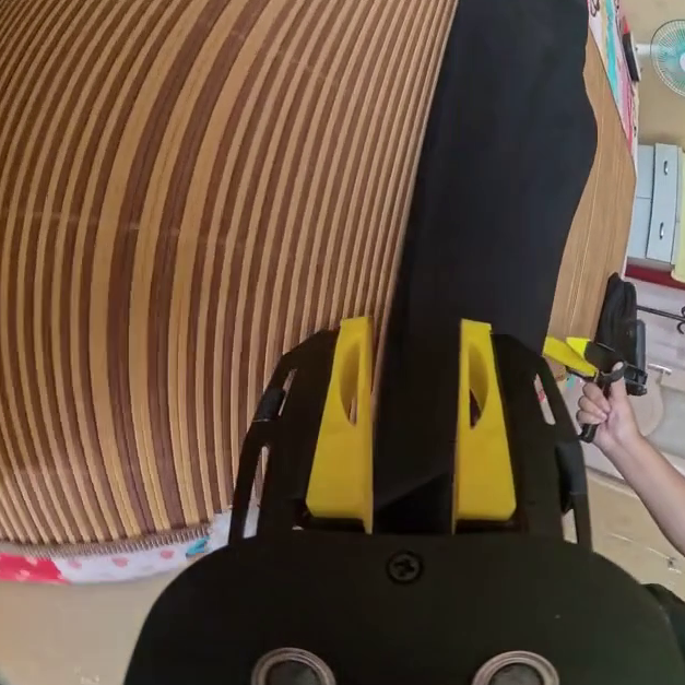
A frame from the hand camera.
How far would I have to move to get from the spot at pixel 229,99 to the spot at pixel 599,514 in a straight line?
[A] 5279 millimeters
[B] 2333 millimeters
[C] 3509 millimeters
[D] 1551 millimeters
D

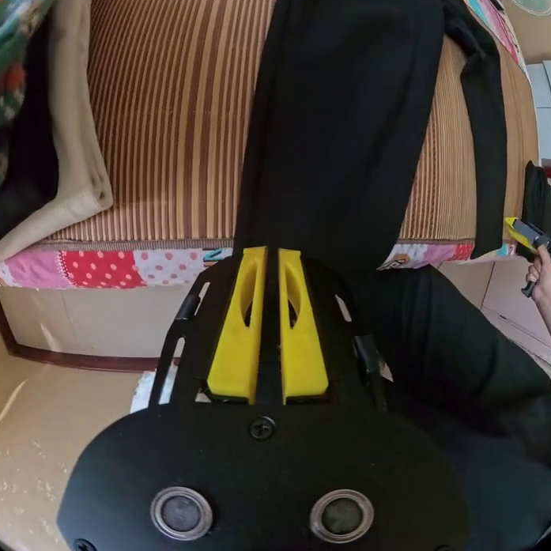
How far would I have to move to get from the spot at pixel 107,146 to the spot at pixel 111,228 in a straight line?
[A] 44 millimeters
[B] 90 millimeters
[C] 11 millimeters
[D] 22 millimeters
B

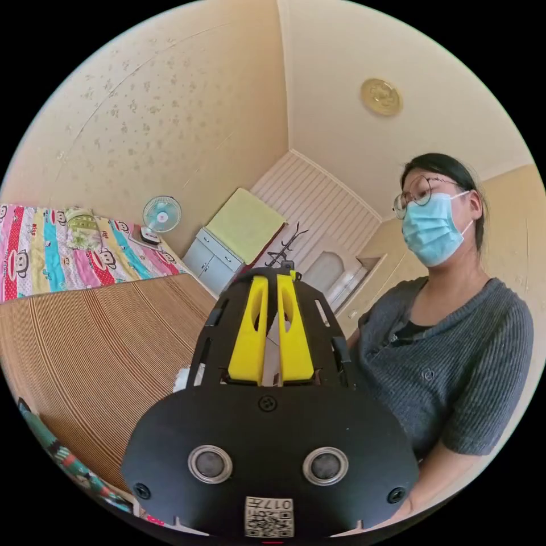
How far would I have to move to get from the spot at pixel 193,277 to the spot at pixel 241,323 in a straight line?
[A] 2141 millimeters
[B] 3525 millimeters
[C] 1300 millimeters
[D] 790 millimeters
C

